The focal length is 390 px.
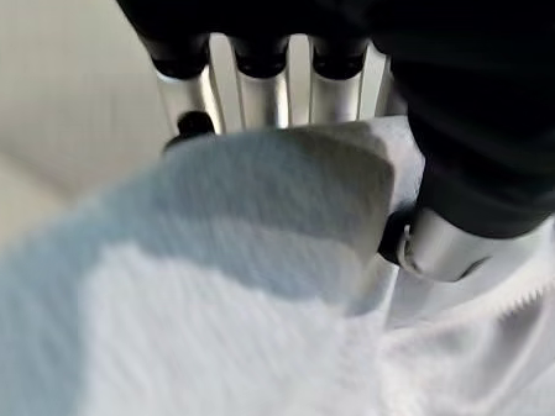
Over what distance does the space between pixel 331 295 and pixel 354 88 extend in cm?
7.0

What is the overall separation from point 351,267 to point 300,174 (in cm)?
3.1

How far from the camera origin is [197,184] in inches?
4.08

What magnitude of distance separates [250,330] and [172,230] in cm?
3.2

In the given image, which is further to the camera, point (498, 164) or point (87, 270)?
point (87, 270)

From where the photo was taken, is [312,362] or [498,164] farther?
[312,362]

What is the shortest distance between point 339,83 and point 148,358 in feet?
0.319

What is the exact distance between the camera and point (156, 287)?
97 millimetres

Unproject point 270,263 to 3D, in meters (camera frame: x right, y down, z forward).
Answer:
(-0.002, 0.015, 0.103)

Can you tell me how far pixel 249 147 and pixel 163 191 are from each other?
0.025 meters

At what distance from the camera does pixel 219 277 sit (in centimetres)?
10.1

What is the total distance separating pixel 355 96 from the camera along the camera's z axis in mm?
138

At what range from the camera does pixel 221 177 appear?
0.104 meters

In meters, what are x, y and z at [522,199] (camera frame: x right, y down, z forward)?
(0.040, -0.001, 0.059)

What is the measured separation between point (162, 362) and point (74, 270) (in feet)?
0.093

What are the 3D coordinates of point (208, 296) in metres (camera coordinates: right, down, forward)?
(-0.017, 0.023, 0.099)

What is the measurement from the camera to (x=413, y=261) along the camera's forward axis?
0.100 metres

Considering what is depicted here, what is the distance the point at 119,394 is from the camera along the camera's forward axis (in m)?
0.087

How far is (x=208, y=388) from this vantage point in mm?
93

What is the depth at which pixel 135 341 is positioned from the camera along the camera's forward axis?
0.092 metres
